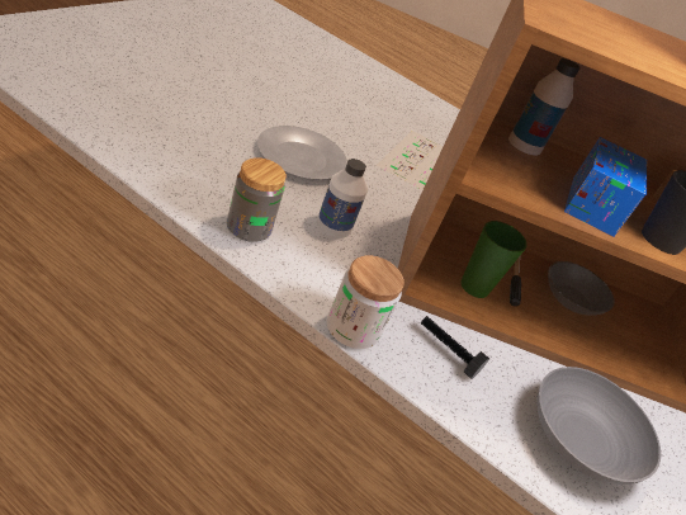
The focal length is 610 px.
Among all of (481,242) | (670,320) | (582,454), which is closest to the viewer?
(582,454)

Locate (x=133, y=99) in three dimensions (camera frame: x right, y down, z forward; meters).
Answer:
(-0.380, -0.288, 1.119)

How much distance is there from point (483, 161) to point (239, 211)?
0.355 metres

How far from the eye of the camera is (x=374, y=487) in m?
1.440

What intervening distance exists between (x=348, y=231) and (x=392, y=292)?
0.815ft

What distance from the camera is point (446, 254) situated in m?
1.022

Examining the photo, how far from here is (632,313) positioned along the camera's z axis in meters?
1.053

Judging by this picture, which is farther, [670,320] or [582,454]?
[670,320]

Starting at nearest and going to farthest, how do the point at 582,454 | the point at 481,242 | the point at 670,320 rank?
the point at 582,454 < the point at 481,242 < the point at 670,320

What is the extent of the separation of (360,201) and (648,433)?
52.0cm

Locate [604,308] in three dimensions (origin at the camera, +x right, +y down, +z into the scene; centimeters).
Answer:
(43.0, 8.4, 100.1)

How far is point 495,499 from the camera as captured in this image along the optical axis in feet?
4.960

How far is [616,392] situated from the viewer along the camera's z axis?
2.822 feet

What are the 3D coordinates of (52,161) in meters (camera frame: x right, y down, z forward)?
(-0.914, -0.302, 1.950)

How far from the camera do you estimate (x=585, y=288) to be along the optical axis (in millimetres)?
1049

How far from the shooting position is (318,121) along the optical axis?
49.80 inches

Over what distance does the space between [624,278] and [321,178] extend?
0.569m

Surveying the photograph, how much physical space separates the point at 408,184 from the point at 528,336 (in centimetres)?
39.8

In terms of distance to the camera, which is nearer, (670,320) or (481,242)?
(481,242)

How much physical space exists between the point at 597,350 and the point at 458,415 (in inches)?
11.73

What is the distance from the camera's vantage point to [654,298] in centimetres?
109.6

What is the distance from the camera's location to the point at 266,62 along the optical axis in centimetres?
139.5
